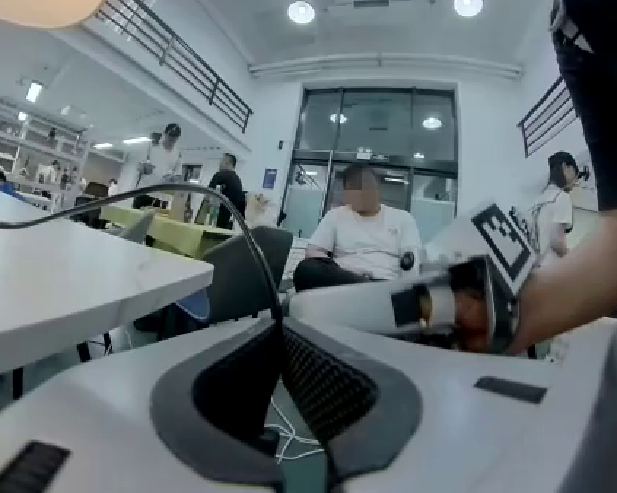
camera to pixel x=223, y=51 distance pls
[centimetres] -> 331.6 centimetres
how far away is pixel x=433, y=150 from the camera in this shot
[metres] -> 3.958 metres
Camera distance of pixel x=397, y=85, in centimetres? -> 397.9 centimetres
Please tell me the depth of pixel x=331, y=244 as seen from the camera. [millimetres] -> 1193 millimetres
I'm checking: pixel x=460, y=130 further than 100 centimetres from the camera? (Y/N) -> Y
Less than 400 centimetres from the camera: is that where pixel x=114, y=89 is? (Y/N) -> Y
